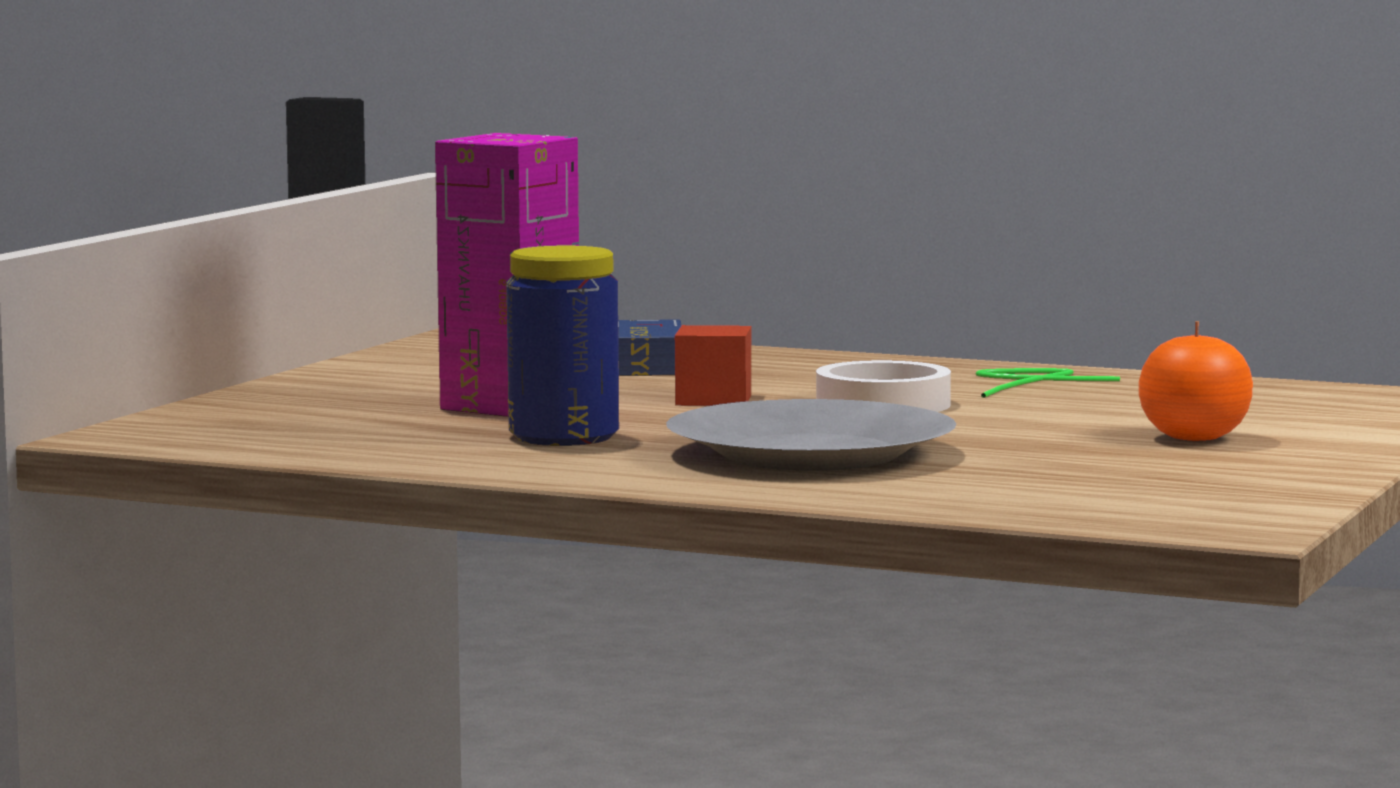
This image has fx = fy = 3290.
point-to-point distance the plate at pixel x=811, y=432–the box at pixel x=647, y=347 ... 29 cm.
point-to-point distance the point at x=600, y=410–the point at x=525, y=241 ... 15 cm.
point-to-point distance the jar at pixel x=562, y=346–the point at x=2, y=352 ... 37 cm.
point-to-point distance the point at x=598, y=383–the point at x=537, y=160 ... 19 cm.
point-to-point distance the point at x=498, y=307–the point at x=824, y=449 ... 33 cm.
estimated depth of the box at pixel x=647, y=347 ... 243 cm.
